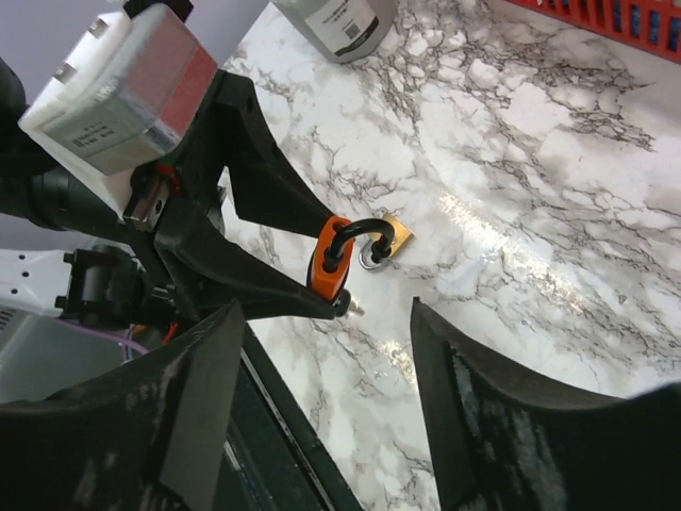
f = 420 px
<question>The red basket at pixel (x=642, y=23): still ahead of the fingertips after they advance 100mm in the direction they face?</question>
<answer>yes</answer>
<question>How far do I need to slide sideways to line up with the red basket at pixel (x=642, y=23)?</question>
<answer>227mm to the right</answer>
